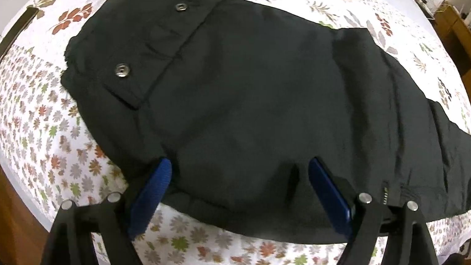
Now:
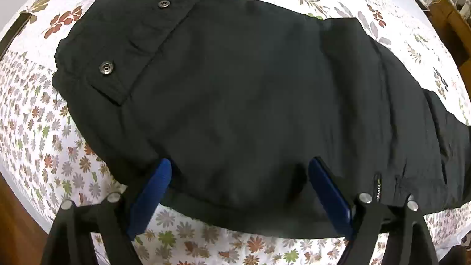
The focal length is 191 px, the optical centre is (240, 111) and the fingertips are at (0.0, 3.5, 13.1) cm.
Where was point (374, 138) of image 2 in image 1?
[383, 147]
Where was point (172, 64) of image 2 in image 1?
[190, 69]
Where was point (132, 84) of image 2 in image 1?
[149, 88]
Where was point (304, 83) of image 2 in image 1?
[319, 92]
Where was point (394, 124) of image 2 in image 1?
[401, 133]
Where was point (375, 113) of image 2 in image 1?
[383, 123]
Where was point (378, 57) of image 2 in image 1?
[386, 67]
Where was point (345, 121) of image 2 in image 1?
[356, 130]
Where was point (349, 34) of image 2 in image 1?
[360, 44]
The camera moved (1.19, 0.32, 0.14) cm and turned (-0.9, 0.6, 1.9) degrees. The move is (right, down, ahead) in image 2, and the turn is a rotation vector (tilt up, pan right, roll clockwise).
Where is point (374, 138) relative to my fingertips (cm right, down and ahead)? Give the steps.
Same point in image 1: (383, 147)
Lens distortion: too large to triangulate
Estimated depth ≈ 14.1 cm
Right of the camera ≈ 12.2 cm
Down from the camera ≈ 2.5 cm
Offset = (right, down, depth) - fingertips = (12.2, 2.5, 14.1) - (0.0, 3.5, 13.1) = (12.2, -1.0, 1.0) cm
Would closing now pinch that exact spot? no
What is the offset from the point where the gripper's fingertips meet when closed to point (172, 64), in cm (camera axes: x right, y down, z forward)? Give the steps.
Same point in image 1: (190, 69)
Lens distortion: too large to triangulate
Estimated depth ≈ 13.7 cm
Right of the camera ≈ -5.2 cm
Down from the camera ≈ -3.6 cm
Offset = (right, down, depth) - fingertips = (-5.2, -3.6, 13.7) - (0.0, 3.5, 13.1) = (-5.2, -7.1, 0.6) cm
Would closing now pinch that exact spot? no
